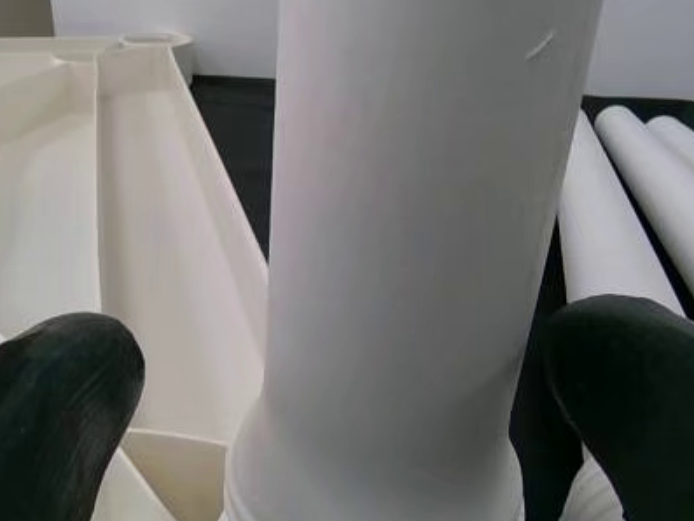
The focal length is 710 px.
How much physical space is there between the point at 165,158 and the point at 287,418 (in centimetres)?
29.7

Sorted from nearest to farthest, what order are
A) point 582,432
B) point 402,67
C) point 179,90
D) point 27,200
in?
point 402,67, point 582,432, point 27,200, point 179,90

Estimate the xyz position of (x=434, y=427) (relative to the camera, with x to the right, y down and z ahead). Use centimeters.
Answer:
(1.1, 2.0, 8.8)

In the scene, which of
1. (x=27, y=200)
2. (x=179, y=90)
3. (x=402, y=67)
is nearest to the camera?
(x=402, y=67)

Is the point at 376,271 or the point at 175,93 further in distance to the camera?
the point at 175,93

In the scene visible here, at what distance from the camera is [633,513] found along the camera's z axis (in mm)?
84

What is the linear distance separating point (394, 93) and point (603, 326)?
4.3cm

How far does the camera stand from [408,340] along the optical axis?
79mm

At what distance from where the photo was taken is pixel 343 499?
0.09 metres

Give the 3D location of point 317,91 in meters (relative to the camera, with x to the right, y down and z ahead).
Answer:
(-0.003, -0.017, 0.071)

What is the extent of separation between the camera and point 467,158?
7.1 cm

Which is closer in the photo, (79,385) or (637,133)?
(79,385)

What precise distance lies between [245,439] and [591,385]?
0.05 meters

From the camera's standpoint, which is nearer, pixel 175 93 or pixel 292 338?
pixel 292 338

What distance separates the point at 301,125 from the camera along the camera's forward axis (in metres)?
0.07

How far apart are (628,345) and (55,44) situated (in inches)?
20.05

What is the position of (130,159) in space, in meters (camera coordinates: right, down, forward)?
(-0.112, -0.052, 0.362)

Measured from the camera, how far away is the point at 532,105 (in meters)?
0.07

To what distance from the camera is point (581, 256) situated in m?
0.27

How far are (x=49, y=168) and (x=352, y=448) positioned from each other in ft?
0.99

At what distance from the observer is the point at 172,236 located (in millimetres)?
289

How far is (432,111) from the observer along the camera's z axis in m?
0.07
